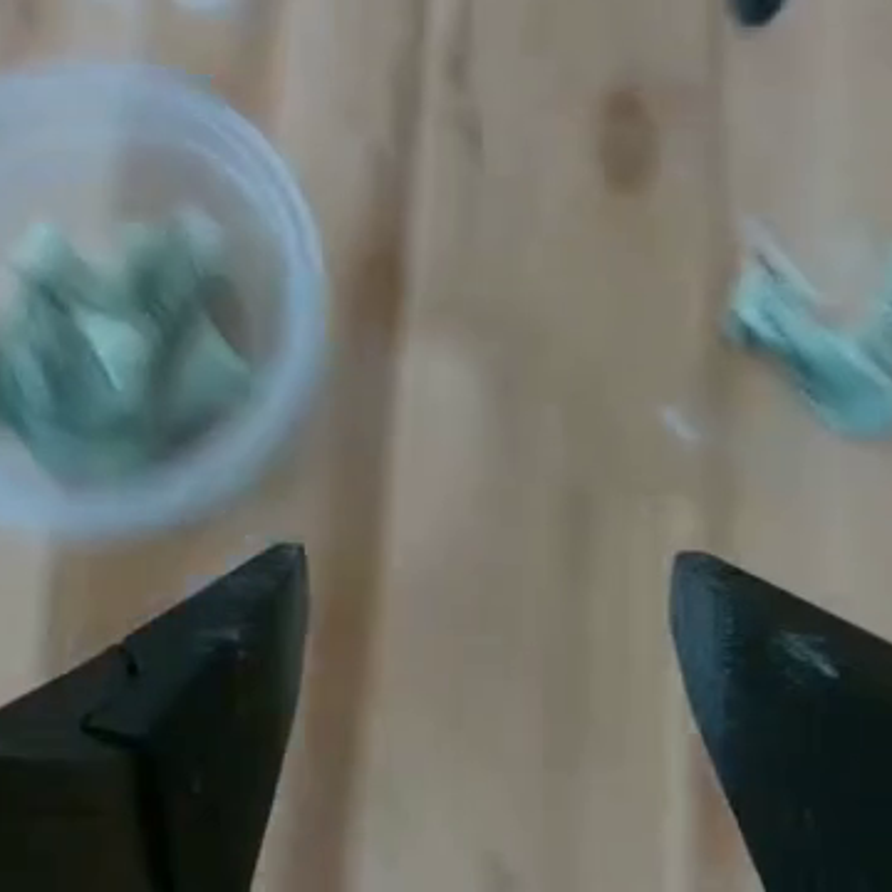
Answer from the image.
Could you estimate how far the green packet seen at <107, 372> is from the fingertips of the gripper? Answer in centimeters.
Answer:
About 13.8 cm
